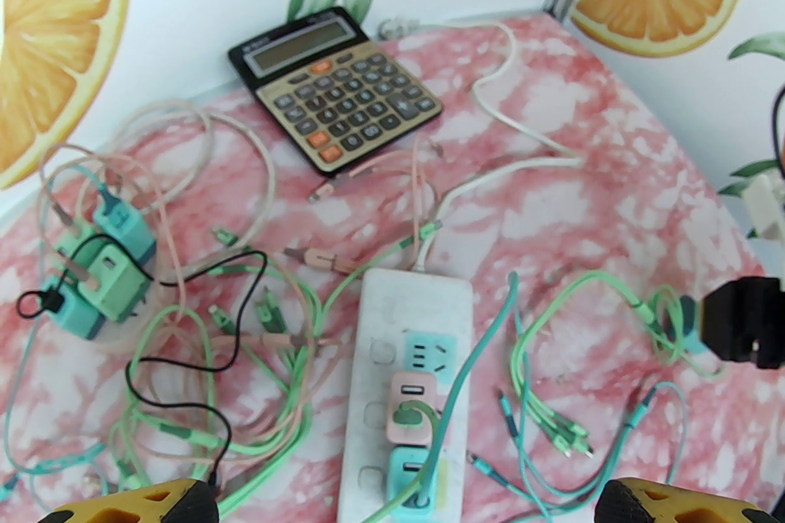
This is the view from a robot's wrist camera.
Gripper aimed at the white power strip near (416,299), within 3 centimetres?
no
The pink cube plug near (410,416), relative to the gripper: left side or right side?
right
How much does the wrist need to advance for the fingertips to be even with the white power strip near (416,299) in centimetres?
approx. 20.8 centimetres
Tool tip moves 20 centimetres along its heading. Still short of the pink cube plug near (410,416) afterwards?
no
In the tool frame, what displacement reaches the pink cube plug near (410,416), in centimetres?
1.3 centimetres right / 6.8 centimetres down / 10.2 centimetres forward
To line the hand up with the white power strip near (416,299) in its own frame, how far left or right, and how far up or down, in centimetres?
2.3 centimetres right / 5.8 centimetres down
